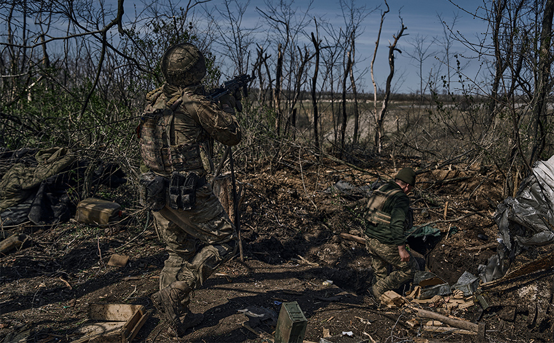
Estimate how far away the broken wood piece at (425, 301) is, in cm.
387.7
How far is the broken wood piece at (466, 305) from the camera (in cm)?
367.8
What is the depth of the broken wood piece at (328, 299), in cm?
372.7
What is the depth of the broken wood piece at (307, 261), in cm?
485.9
